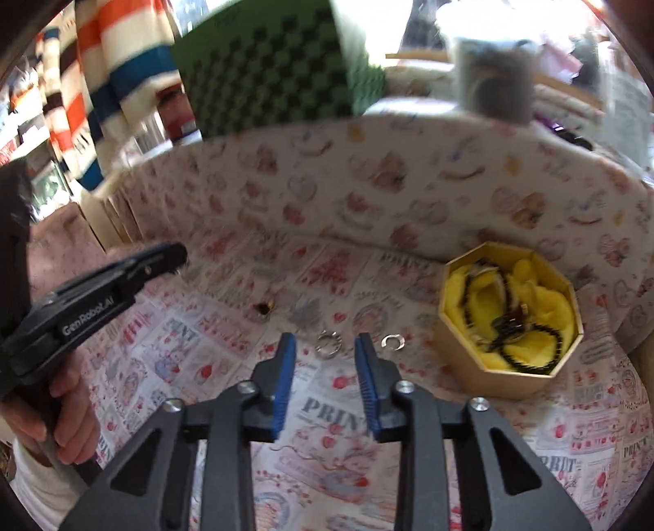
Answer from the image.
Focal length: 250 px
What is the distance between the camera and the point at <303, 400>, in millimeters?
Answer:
162 mm
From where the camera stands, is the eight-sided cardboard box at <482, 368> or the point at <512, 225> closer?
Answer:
the eight-sided cardboard box at <482, 368>
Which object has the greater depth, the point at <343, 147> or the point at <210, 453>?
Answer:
the point at <343, 147>
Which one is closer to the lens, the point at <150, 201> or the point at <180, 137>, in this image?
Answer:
the point at <180, 137>
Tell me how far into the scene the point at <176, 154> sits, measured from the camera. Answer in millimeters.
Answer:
290 mm
